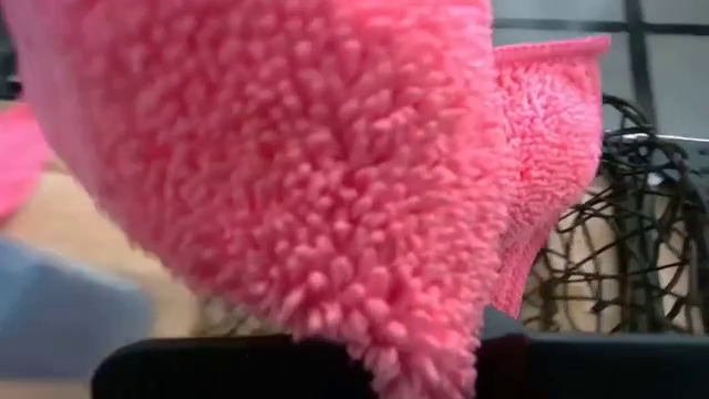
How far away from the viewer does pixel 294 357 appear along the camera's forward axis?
0.035 meters

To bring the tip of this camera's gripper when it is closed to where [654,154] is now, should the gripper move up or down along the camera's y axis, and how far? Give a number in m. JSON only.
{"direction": "up", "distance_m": 0.059}

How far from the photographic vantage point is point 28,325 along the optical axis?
229mm

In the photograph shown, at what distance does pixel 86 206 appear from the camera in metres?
0.404

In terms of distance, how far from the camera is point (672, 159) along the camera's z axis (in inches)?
12.16

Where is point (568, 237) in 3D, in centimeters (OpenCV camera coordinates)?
(18.3, 3.3, 31.4)

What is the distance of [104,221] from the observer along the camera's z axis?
0.392m

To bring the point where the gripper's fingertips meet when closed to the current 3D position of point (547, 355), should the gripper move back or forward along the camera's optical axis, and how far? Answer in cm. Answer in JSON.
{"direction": "back", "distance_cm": 7.3}

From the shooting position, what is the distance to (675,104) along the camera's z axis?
1414mm

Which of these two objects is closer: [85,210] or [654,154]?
[654,154]

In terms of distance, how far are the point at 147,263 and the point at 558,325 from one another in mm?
382

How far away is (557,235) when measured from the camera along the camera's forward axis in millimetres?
317

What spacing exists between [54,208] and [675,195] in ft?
2.046

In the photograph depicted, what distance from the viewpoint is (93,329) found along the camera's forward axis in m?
0.270

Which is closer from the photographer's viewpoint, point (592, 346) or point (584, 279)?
point (592, 346)

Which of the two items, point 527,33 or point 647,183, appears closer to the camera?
point 647,183

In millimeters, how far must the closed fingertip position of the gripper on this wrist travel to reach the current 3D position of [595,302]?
261

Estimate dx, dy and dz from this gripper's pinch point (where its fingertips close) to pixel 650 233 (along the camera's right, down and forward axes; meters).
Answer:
(0.227, 0.008, 0.182)

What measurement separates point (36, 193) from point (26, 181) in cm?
2.3

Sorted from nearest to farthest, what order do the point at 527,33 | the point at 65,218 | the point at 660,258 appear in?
the point at 660,258 → the point at 65,218 → the point at 527,33

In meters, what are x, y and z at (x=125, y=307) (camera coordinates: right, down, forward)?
(-0.197, 0.090, 0.300)

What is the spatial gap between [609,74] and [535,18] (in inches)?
17.90

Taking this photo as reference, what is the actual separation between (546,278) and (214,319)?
0.966ft

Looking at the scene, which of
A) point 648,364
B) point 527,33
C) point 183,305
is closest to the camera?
point 648,364

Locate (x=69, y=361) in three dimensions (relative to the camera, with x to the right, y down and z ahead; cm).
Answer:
(-21.2, 11.8, 26.0)

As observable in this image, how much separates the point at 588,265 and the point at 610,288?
0.91 inches

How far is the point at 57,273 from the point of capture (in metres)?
0.246
